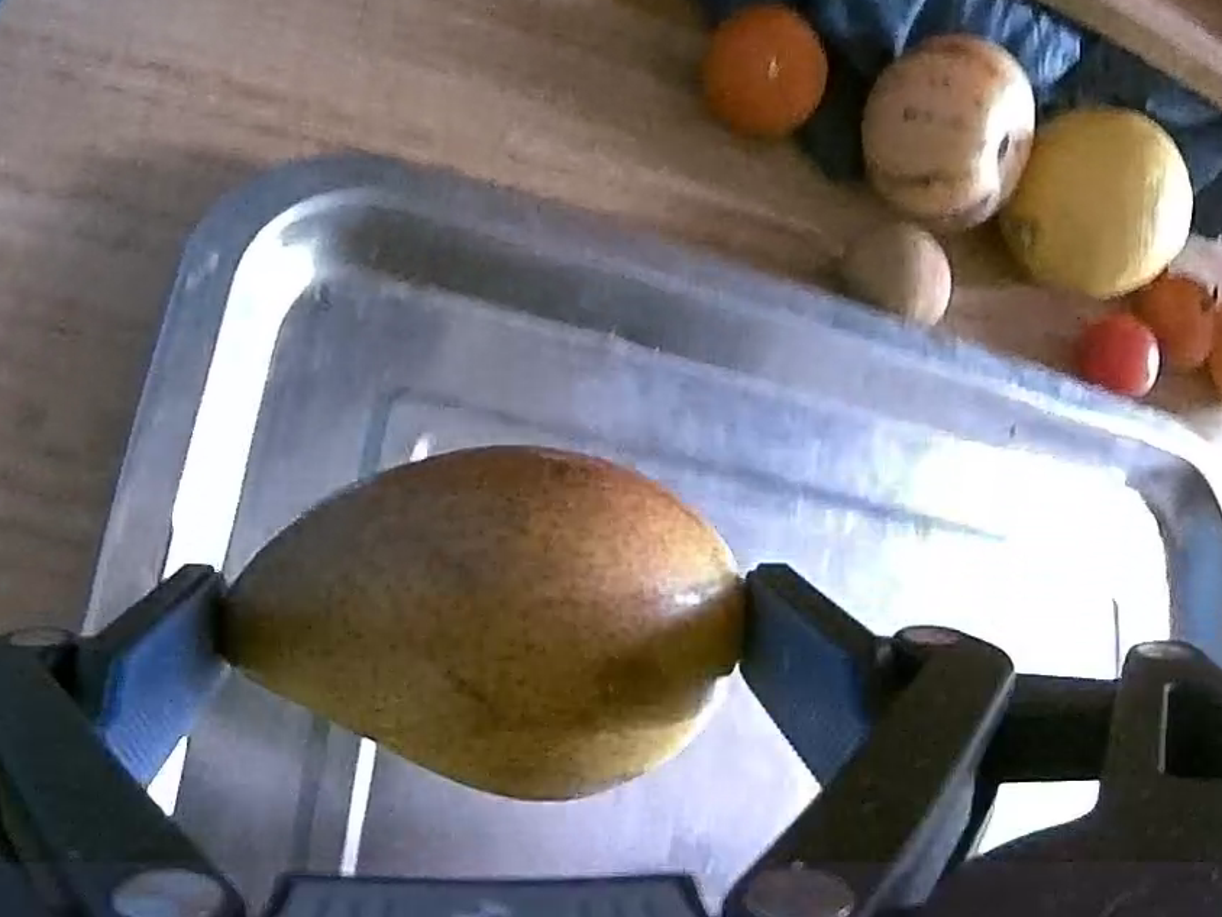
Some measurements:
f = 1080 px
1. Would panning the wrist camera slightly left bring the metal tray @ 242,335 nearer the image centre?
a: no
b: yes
b
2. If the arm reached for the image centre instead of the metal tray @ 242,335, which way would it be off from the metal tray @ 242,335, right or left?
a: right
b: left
a
